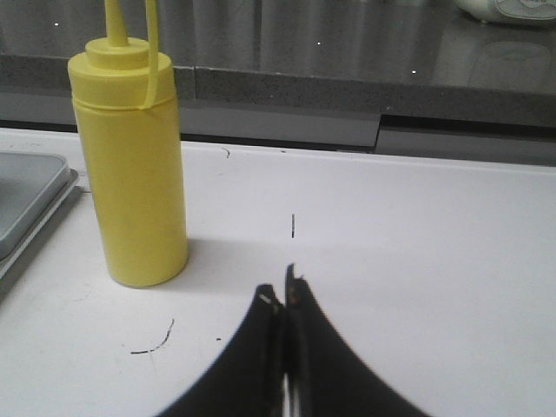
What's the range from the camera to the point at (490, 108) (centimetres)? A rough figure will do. 50 centimetres
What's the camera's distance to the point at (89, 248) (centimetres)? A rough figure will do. 36 centimetres
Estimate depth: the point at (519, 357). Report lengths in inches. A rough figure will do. 12 inches
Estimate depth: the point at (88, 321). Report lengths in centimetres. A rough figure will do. 30 centimetres
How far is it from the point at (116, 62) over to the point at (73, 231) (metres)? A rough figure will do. 0.20 metres
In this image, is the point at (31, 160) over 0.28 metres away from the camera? Yes
